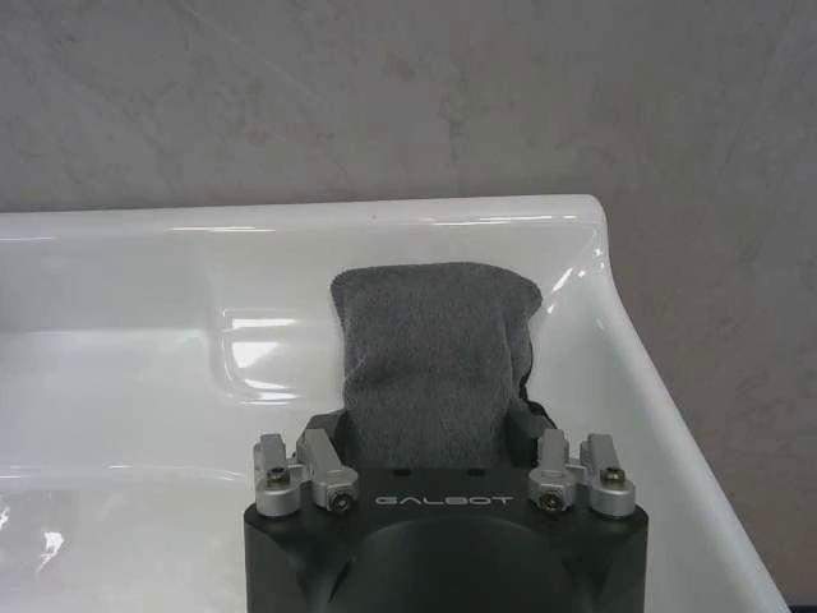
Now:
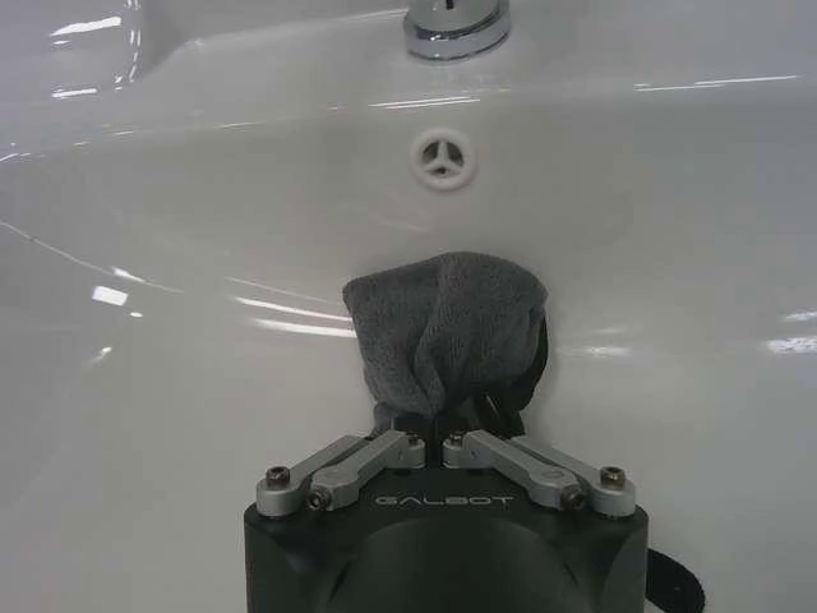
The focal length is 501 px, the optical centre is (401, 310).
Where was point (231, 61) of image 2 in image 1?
out of view
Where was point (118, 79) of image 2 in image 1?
out of view
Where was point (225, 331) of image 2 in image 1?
out of view
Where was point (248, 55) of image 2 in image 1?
out of view
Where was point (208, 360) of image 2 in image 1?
out of view
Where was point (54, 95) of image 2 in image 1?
out of view
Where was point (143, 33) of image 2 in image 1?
out of view
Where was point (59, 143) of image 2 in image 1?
out of view
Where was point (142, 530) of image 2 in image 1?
out of view
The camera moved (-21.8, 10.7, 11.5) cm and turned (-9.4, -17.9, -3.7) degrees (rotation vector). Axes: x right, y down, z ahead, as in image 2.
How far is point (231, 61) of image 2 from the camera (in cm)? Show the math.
Match in image 1: out of view, so can't triangulate
Depth ≈ 26.9 cm
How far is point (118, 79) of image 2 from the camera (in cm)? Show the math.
Match in image 1: out of view, so can't triangulate
Depth ≈ 27.8 cm
